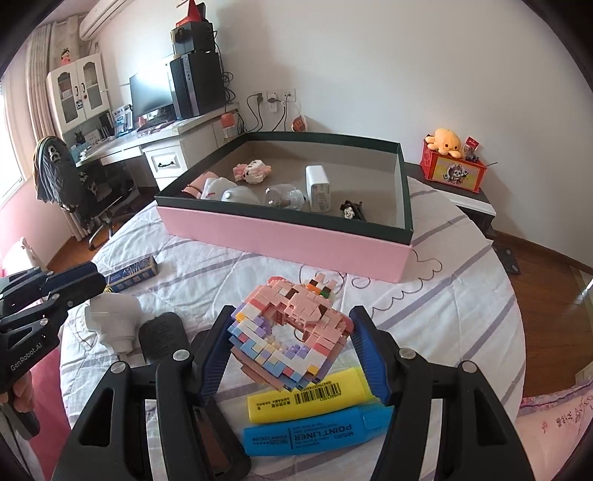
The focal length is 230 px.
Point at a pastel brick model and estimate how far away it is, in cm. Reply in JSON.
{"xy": [277, 303], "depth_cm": 10.4}
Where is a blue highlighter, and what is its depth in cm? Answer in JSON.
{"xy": [351, 426], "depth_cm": 10.5}
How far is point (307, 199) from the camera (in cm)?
29.1
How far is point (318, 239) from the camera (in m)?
0.192
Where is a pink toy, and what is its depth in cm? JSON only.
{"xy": [254, 172], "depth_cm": 31.8}
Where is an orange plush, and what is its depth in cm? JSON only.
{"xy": [445, 141], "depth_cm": 80.1}
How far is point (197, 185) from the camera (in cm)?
26.6
